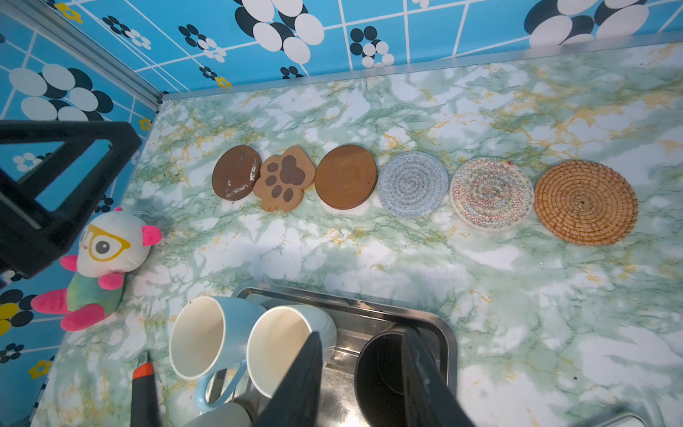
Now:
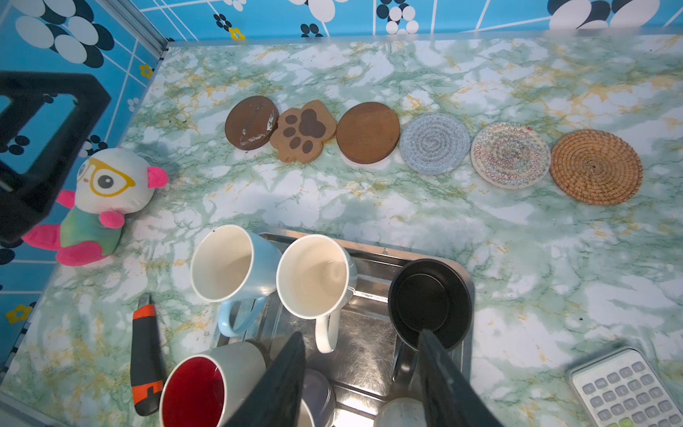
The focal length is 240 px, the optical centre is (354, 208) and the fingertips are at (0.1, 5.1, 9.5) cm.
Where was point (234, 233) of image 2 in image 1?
[208, 304]
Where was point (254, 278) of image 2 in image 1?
[234, 343]
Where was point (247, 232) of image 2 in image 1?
[221, 300]
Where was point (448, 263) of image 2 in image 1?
[427, 317]
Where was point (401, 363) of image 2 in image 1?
out of view
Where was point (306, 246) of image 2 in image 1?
[276, 316]
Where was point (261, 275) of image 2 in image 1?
[242, 339]
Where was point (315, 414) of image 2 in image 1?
out of view
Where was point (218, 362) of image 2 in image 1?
out of view
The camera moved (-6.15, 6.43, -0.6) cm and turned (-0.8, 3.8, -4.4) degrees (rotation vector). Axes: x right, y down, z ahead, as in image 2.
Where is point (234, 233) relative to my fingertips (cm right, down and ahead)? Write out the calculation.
Match in image 1: (208, 304)
Lens distortion: small, but non-square pixels can throw off triangulation
Depth by eye: about 30.8 cm
Right of the camera: about -15.4 cm
Down from the camera: about 3.0 cm
Offset = (right, down, depth) - fingertips = (-15.4, 3.0, 30.8) - (0.1, 5.1, 9.5) = (-15.5, -2.1, 21.3) cm
Between the fingers? no
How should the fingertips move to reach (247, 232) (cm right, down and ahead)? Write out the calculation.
Match in image 1: (221, 300)
Lens distortion: small, but non-square pixels can throw off triangulation
Depth by eye: about 28.9 cm
Right of the camera: about -13.0 cm
Down from the camera: about 2.7 cm
Offset = (right, down, depth) - fingertips = (-13.0, 2.7, 28.9) - (0.1, 5.1, 9.5) = (-13.1, -2.4, 19.4) cm
Between the fingers? no
